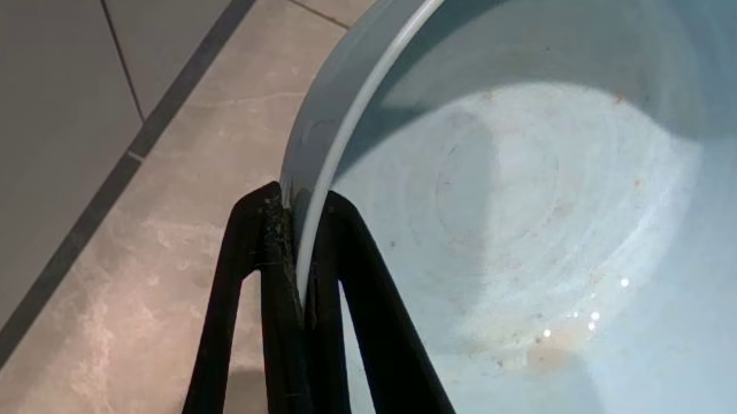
Estimate the camera's range to pixel 120,392. [cm] Number only.
65.4
Tell me how far it is between pixel 1,165 and pixel 120,392. [cm] Number only.
28.6
Can you tell how far pixel 221,183 is from the camera in cm? Number only.
73.9
depth check: pixel 1,165 beyond pixel 5,315?
nope
